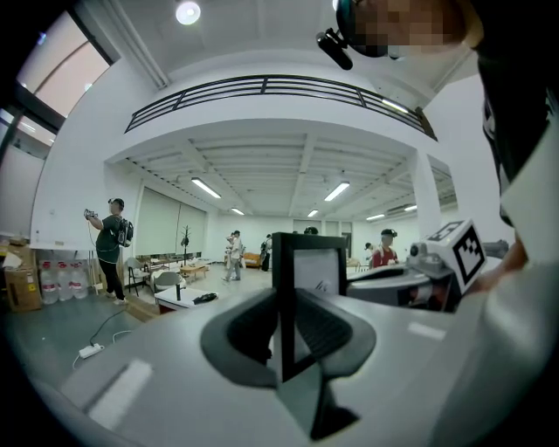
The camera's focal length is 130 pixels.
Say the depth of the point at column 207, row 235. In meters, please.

About 5.43 metres

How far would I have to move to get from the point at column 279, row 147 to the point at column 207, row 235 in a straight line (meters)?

About 5.14 metres

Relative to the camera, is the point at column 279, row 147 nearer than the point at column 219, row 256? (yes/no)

Yes

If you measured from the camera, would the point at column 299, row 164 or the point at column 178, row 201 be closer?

The point at column 299, row 164

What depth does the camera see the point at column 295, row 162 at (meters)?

About 2.37 metres

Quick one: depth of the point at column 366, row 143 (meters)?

About 1.36 metres

